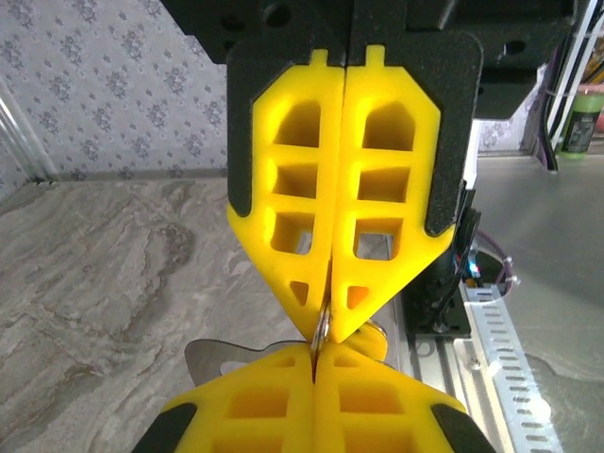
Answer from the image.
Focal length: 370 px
From this vantage point, how far off is the spot at (352,358), in centimetres? Roughly is fine. Tell me briefly. Answer: Somewhere near 8 centimetres.
Find the depth of the spot at (174,67). Answer in centimetres. Roughly is fine. Answer in a sentence. Answer: I'd estimate 66 centimetres.
How far does the spot at (534,210) lie from the point of view of this shot, in centimetres? Roughly is fine. Answer in a sentence. Answer: The depth is 56 centimetres.
Does the spot at (44,259) fall at a range of less than 100 centimetres from the camera? (Y/N) Answer: Y
Is the spot at (289,294) set back farther from the camera than the spot at (558,416)? (Y/N) Answer: N
